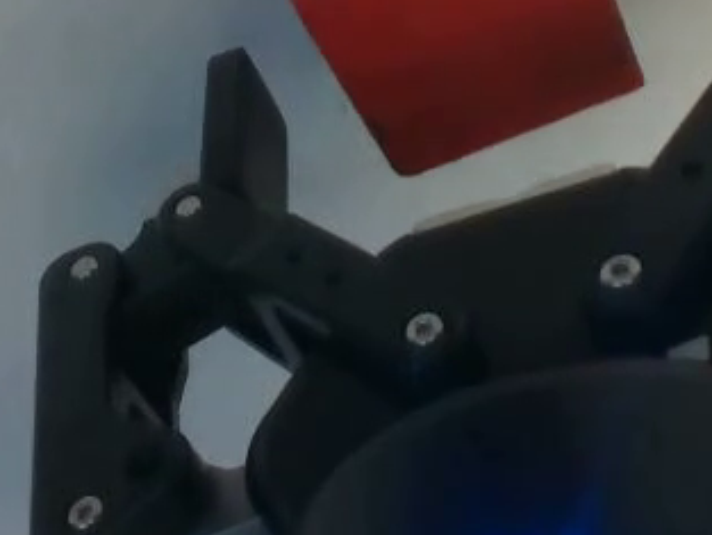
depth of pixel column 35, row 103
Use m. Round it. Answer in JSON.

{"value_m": 0.29}

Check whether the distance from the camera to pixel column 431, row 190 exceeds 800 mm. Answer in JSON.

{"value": false}

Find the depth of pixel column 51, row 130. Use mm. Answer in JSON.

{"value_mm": 301}

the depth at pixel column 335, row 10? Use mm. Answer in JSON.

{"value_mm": 224}

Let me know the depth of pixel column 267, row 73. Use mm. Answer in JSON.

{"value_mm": 297}

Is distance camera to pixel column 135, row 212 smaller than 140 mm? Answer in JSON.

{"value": false}

